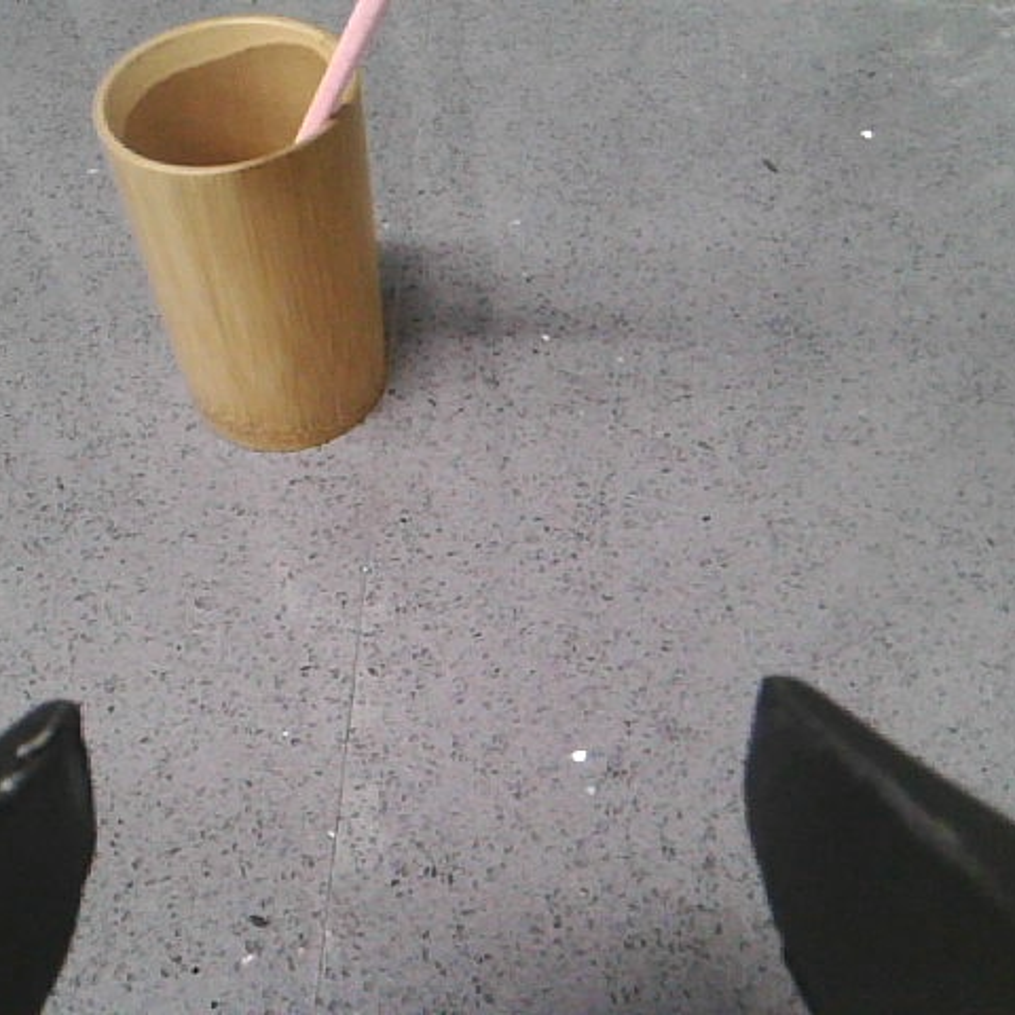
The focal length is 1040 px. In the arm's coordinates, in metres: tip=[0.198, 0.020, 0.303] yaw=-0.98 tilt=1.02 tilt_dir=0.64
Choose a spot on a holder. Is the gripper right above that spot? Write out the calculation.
Holder: at (250, 233)
Spot straight below the gripper: below the image
Error right in the image ≈ -0.059 m
Error up in the image ≈ 0.203 m
Image right, in the arm's axes = (cos(yaw), sin(yaw)) = (cos(-0.98), sin(-0.98)) = (0.557, -0.830)
Image up, in the arm's axes = (-sin(yaw), cos(yaw)) = (0.830, 0.557)
Move = error right · image right + error up · image up = -0.059 · (0.557, -0.830) + 0.203 · (0.830, 0.557) = (0.136, 0.162) m
Target = tip + move = (0.198, 0.020) + (0.136, 0.162) = (0.334, 0.182) m
Length of the move = √(0.136² + 0.162²) = 0.212 m
Lined up (within 0.02 m)? 0.212 ≥ 0.02, so no
